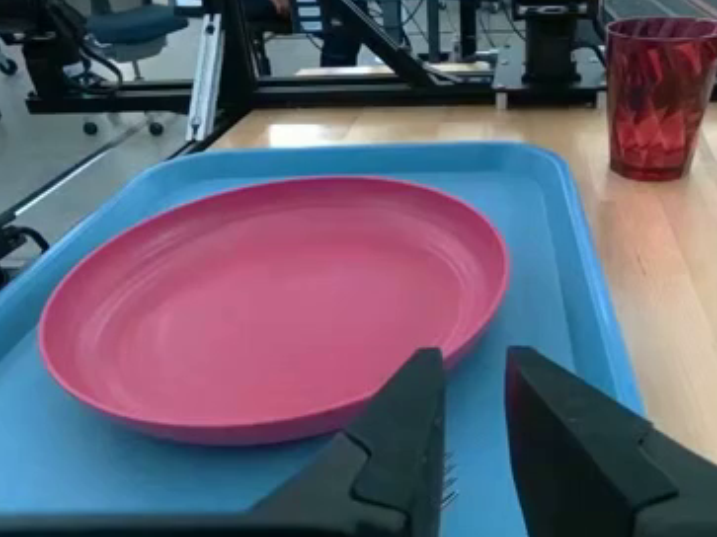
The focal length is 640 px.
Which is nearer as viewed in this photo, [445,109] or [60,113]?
[445,109]

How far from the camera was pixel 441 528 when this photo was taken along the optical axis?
0.808 ft

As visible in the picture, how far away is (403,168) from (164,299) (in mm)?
244

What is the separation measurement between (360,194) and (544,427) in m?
0.380

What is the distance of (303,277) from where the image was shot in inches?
16.16

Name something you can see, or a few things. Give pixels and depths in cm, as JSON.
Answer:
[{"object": "dark red cup", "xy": [662, 93], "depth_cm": 45.6}]

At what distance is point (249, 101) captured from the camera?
0.773 meters

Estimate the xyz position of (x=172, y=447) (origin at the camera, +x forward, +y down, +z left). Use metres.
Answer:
(0.304, 0.082, 0.084)

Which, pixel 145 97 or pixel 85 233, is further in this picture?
pixel 145 97

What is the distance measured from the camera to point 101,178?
9.614 feet

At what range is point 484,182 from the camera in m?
0.523

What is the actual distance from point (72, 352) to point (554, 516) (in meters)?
0.315

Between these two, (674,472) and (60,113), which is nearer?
(674,472)

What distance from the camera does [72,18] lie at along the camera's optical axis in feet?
2.670

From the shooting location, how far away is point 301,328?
365mm

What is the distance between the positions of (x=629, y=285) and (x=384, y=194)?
0.565 feet

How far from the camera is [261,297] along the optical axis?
39.8 cm

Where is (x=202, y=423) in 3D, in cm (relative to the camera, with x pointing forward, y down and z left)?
(26.6, 6.3, 6.2)
